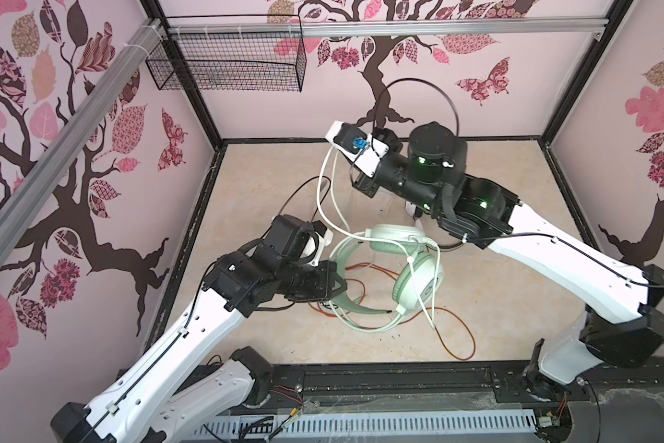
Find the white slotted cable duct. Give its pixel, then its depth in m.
(365, 424), 0.718 m
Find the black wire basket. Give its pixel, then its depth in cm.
(222, 53), 96.2 cm
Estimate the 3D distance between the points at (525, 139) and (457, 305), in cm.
69.0
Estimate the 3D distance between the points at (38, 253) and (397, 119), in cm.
97.4
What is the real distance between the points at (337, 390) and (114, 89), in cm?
79.9
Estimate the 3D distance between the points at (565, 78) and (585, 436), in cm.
94.7
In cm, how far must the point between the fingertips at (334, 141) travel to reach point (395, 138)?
10.9
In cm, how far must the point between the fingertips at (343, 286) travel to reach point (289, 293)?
15.4
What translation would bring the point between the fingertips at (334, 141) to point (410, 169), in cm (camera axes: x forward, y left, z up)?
-13.4, -11.1, -4.8
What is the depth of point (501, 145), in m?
1.20
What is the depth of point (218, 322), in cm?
45.0
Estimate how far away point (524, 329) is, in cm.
83.7
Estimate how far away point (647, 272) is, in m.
0.43
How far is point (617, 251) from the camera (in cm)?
95.3
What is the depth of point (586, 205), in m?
1.10
